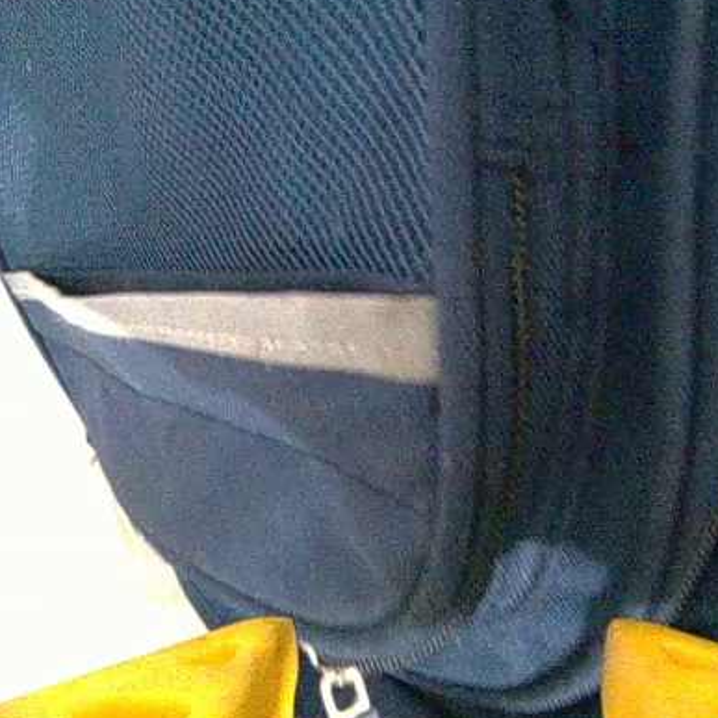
To point the jaws dead-on at the bag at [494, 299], how much should they move horizontally and vertically in the tool frame in centimeters? right: 0.4, up: 4.7
